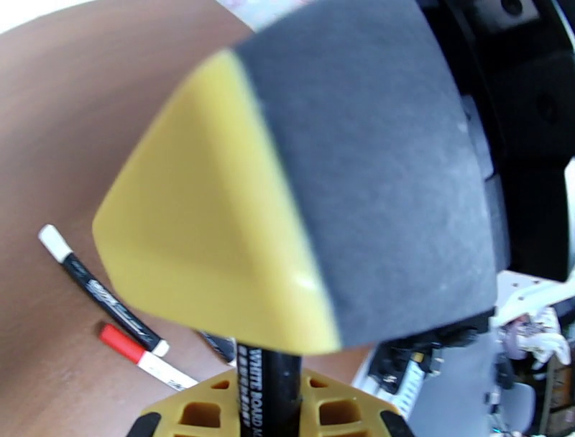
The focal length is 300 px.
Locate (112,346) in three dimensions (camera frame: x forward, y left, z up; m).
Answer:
(0.197, 0.124, -0.092)

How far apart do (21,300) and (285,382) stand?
238 millimetres

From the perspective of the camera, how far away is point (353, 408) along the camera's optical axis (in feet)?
0.216

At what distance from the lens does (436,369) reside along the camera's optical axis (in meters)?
0.386

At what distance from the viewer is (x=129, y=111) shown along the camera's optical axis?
0.979 ft

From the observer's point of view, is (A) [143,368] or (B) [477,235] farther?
(A) [143,368]

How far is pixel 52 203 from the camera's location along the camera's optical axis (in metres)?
0.218

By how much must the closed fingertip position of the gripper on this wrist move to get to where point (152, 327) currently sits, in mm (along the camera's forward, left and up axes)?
(140, 104, -35)

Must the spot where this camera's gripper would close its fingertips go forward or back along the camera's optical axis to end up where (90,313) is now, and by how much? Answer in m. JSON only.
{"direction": "forward", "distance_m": 0.116}

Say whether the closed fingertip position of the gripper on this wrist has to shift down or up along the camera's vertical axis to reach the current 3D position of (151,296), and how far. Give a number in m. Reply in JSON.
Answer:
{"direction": "up", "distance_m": 0.039}

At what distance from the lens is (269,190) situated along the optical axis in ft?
0.092

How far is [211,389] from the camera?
0.075m

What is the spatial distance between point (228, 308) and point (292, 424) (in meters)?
0.053

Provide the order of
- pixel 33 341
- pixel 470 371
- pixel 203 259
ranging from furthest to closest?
pixel 470 371, pixel 33 341, pixel 203 259

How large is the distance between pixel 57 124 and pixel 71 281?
170 mm

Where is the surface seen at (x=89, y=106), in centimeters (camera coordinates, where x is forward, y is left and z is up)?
(27.1, 20.6, 13.6)

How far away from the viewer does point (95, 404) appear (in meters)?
0.176

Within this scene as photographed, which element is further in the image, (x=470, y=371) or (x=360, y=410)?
(x=470, y=371)

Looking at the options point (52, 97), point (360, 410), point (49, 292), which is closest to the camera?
point (360, 410)

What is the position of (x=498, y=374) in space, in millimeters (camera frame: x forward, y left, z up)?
(523, -578, -375)

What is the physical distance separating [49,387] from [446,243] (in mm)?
267

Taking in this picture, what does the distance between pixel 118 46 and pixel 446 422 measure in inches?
31.10

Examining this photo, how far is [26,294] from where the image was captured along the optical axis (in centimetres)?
17.9

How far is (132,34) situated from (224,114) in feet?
1.551

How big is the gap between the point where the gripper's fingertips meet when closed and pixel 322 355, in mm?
238

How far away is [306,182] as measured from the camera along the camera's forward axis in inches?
1.13

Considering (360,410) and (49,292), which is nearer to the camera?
(360,410)
